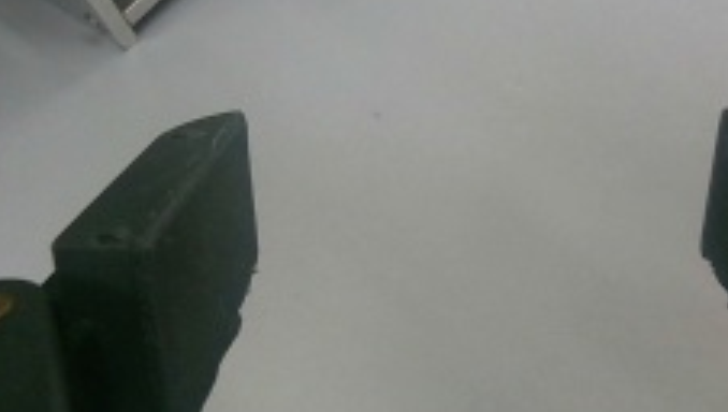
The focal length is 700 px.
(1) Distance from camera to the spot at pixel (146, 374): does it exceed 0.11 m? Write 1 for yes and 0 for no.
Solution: 0
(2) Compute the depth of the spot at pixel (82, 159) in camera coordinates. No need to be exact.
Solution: 0.24 m.
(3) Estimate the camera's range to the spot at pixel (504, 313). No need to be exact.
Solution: 0.19 m.
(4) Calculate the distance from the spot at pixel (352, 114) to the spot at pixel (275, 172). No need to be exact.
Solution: 0.03 m.
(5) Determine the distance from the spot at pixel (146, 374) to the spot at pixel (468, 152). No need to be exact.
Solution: 0.15 m.
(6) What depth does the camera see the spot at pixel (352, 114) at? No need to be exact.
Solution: 0.23 m.
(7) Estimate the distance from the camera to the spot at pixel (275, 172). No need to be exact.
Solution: 0.22 m.
